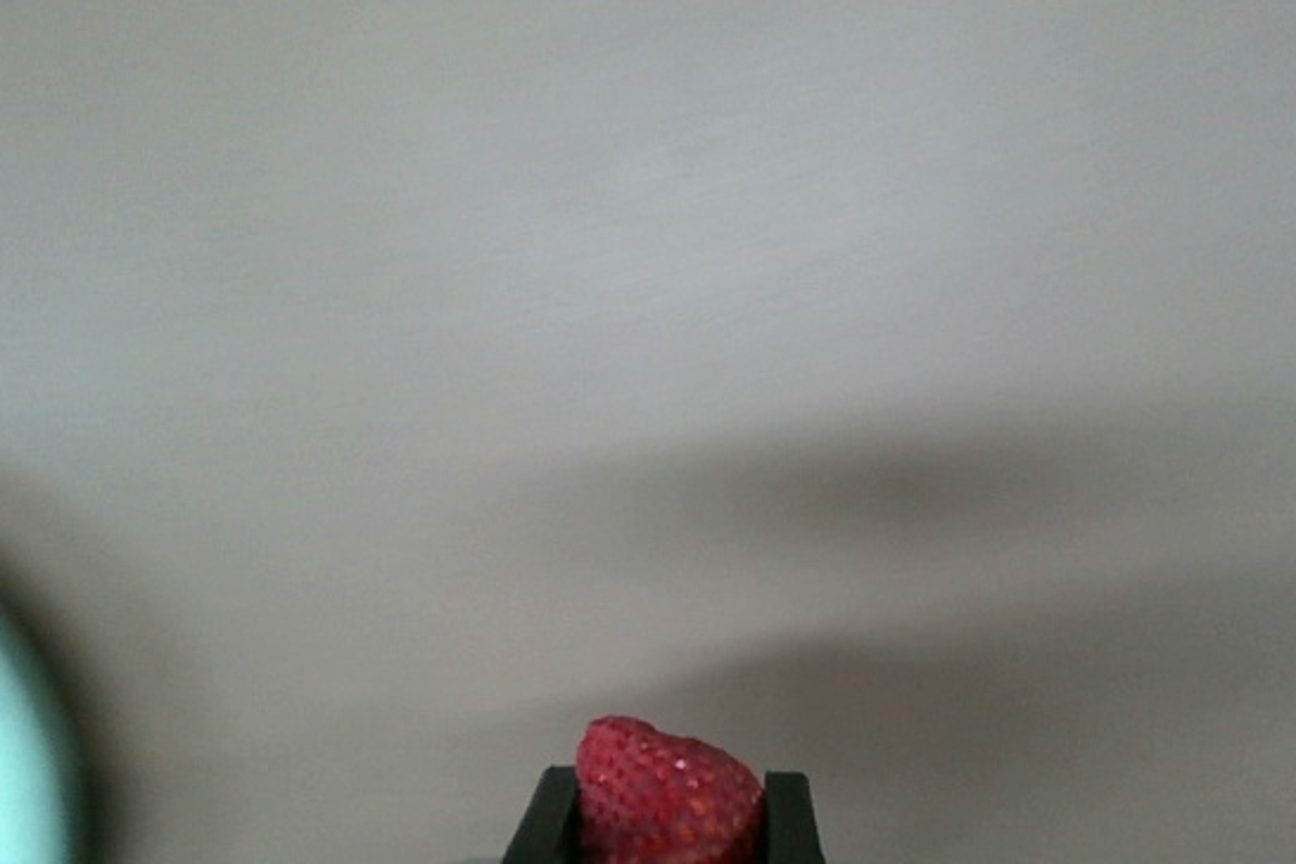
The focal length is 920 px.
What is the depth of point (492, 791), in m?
0.258
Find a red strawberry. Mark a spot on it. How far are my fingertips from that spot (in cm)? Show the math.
Where the fingertips would meet: at (673, 823), depth ≈ 16.4 cm
Red strawberry: at (663, 827), depth ≈ 13.8 cm
Forward = object depth - fingertip depth = 13.8 - 16.4 = -2.6 cm
Right of the fingertips ≈ 0.0 cm
Down from the fingertips ≈ -0.9 cm
Straight-line distance = √(forward² + right² + down²) = √((-2.6)² + 0.0² + (-0.9)²) = 2.8 cm
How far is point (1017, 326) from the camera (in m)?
0.226
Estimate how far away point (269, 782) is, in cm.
26.4
